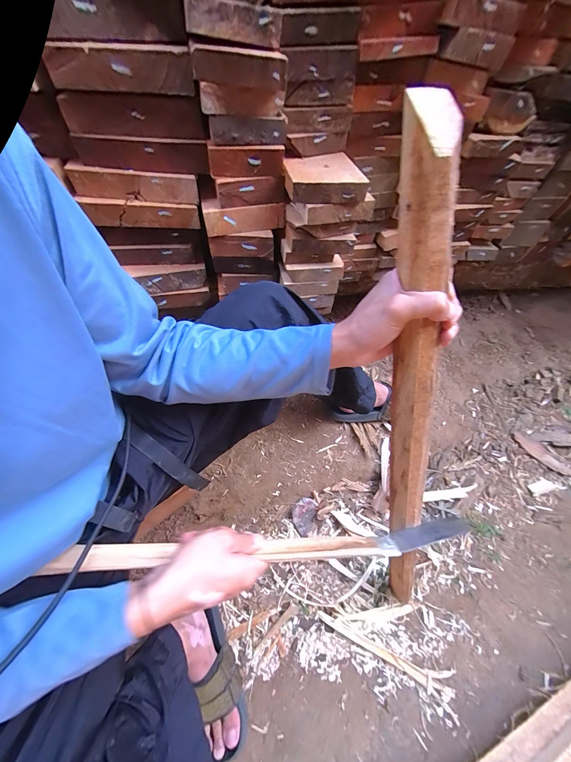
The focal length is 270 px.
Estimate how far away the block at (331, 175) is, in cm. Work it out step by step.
Edge pixels: (284, 181), (369, 181)
Physical span ≈ 14.3 cm
Span in pixels = 369 - 284 = 85 px
Depth = focal length × physical span / span in pixels = 270 × 14.3 / 85 = 45.4 cm
